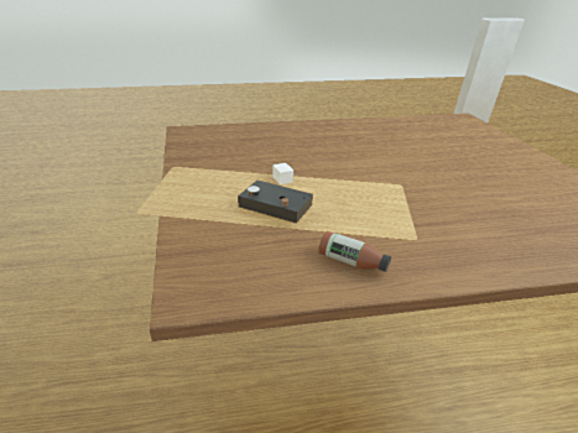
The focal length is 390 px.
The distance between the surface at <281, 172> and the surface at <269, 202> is 148mm.
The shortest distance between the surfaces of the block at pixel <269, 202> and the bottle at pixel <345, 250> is 98mm.
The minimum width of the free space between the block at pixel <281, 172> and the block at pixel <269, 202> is 57mm.
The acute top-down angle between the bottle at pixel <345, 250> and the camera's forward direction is 64 degrees.
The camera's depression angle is 31 degrees.
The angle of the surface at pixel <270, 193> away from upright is 90 degrees.
